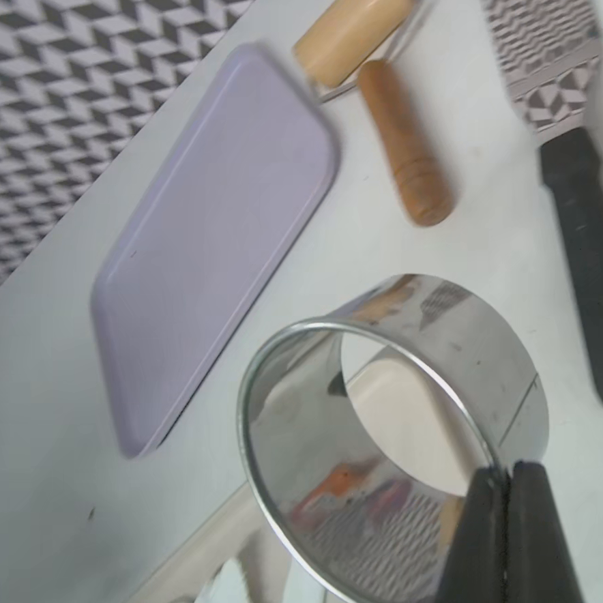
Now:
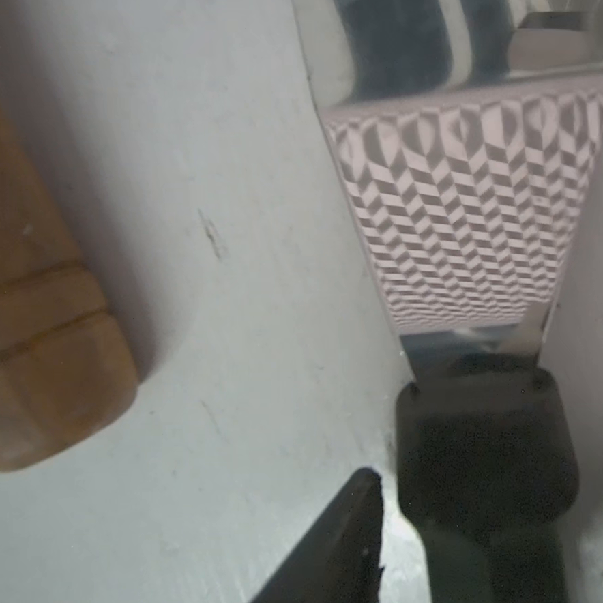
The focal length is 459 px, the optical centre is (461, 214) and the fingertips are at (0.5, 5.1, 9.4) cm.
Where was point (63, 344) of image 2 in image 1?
[432, 173]
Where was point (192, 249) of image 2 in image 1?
[468, 159]
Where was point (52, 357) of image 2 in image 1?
[430, 180]
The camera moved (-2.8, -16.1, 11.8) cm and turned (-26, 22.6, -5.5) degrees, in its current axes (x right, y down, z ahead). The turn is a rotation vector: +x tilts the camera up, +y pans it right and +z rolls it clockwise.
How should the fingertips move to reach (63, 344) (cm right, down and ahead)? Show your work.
In image 1: (432, 173)
Lens distortion: small
Corrected for the turn = (432, 173) rotated by (26, -22.6, 5.5) degrees = (226, -101)
Parallax in y = -101 - 344 = -445 px
Pixels from centre = -101 - 214 = -315 px
Depth = (focal length · move down - pixels from centre · move ahead) / parallax = (459 · (-16.1) - (-315) · 11.8) / (-445) = (-7389.9 - (-3717)) / (-445) = -3672.9 / (-445) = 8.3 cm
Right of the camera = (x - centre x) · depth / focal length = (63 - 461) · 8.3 / 459 = -7.2 cm
Down from the camera = (y - centre y) · depth / focal length = (344 - 214) · 8.3 / 459 = 2.4 cm
Offset = (right, down, depth) - fingertips = (-7.2, 2.4, 8.3) - (0.5, 5.1, 9.4) = (-7.7, -2.7, -1.1) cm
Between the fingers? no
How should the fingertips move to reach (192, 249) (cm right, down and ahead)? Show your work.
In image 1: (468, 159)
Lens distortion: small
Corrected for the turn = (468, 159) rotated by (26, -22.6, 5.5) degrees = (277, -110)
Parallax in y = -110 - 249 = -359 px
Pixels from centre = -110 - 214 = -324 px
Depth = (focal length · move down - pixels from centre · move ahead) / parallax = (459 · (-16.1) - (-324) · 11.8) / (-359) = (-7389.9 - (-3823.2)) / (-359) = -3566.7 / (-359) = 9.9 cm
Right of the camera = (x - centre x) · depth / focal length = (192 - 461) · 9.9 / 459 = -5.8 cm
Down from the camera = (y - centre y) · depth / focal length = (249 - 214) · 9.9 / 459 = 0.8 cm
Offset = (right, down, depth) - fingertips = (-5.8, 0.8, 9.9) - (0.5, 5.1, 9.4) = (-6.3, -4.3, 0.5) cm
Between the fingers? no
